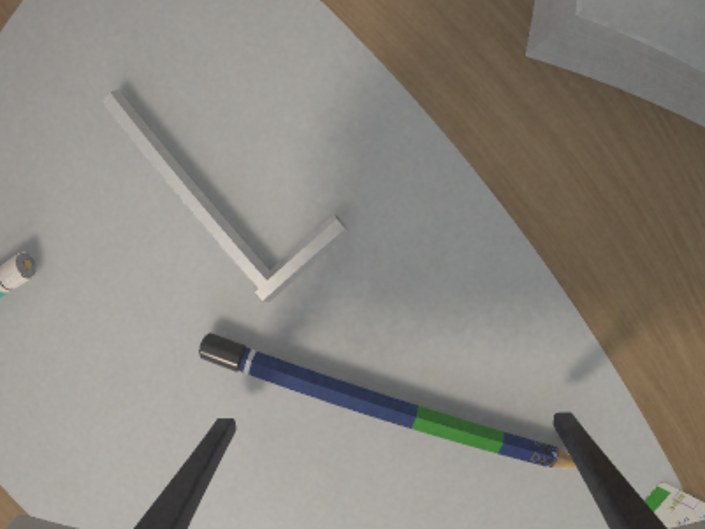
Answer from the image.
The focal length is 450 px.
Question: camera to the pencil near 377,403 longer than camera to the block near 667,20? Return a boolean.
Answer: true

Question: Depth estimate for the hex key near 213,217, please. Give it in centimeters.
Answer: Looks like 12.7 cm.

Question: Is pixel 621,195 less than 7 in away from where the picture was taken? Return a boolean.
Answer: true

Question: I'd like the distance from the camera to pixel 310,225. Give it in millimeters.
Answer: About 131 mm.

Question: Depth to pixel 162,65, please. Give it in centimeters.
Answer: 12.5 cm, roughly.

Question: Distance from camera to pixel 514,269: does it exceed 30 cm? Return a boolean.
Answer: false

